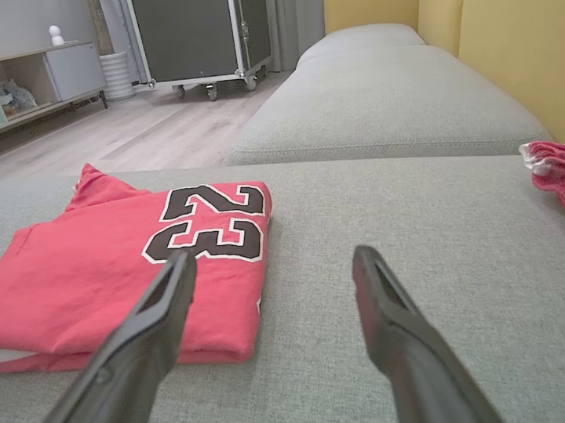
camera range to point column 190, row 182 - 17.5 in
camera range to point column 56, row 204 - 16.8 in
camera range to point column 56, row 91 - 99.1 in
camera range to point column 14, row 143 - 92.3 in
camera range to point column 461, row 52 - 55.5 in
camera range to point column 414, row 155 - 24.4 in
